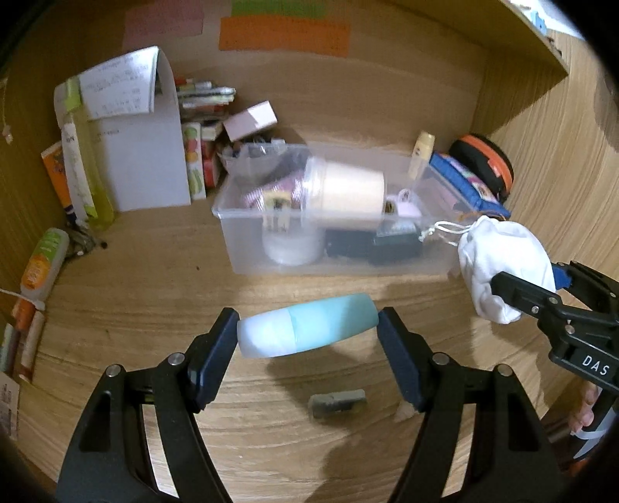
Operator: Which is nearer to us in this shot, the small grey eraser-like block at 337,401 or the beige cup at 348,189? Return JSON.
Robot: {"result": "small grey eraser-like block"}
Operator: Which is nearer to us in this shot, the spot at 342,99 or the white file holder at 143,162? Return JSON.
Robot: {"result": "white file holder at 143,162"}
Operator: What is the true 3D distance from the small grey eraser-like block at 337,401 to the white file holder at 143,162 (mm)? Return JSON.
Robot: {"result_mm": 329}
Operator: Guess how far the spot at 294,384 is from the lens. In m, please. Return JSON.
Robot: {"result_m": 0.148}
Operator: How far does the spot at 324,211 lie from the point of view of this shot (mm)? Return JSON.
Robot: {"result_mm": 174}
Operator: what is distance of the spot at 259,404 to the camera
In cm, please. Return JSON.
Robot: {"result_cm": 13.4}
